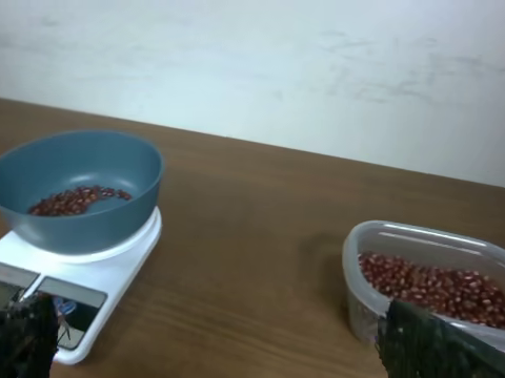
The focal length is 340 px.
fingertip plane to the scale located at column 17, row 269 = 19.6 centimeters
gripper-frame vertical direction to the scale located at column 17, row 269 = down
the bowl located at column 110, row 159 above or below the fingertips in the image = above
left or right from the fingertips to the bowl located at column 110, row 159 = left
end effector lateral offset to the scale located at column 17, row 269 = 20.3 centimeters to the left
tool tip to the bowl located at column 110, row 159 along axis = 32.5 centimeters
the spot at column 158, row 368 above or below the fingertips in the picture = below
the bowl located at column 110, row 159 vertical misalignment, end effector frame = 7.0 centimeters down
